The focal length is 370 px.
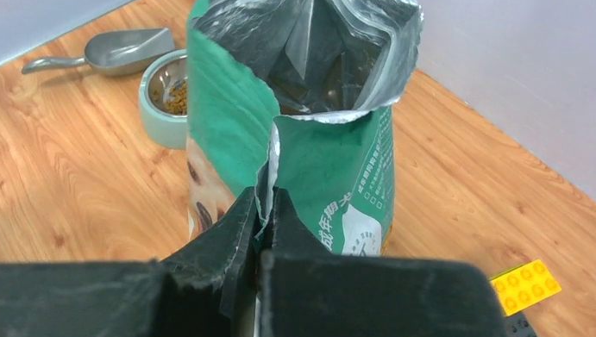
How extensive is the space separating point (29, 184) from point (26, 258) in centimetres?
10.5

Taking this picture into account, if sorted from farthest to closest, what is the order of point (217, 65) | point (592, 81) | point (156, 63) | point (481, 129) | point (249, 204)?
point (481, 129) > point (156, 63) > point (592, 81) > point (217, 65) > point (249, 204)

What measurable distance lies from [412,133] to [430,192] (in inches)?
3.85

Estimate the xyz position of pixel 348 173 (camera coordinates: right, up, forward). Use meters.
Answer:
(0.024, -0.002, 0.180)

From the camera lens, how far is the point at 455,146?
0.562 m

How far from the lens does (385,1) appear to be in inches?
6.65

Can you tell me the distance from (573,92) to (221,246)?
0.532 metres

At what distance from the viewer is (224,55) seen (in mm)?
156

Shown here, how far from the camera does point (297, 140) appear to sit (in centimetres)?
14.9

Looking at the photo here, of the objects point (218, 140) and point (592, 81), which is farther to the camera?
point (592, 81)

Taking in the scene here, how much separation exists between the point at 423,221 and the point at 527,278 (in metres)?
0.151

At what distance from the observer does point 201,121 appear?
17.9cm

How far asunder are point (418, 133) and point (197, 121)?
454 mm

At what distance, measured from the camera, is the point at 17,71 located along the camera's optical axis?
57.6 cm

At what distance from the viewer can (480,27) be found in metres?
0.504

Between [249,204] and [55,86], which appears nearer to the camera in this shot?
[249,204]

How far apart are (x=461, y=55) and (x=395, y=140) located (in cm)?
15.7

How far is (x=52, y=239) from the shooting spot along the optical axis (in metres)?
0.460

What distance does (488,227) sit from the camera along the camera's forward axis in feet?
1.665

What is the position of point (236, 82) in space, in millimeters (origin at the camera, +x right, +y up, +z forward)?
(-26, 37, 155)

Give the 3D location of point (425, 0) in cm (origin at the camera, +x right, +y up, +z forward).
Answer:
(18.6, 24.6, 54.0)

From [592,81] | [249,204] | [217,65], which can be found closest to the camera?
[249,204]

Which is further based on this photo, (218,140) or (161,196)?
(161,196)
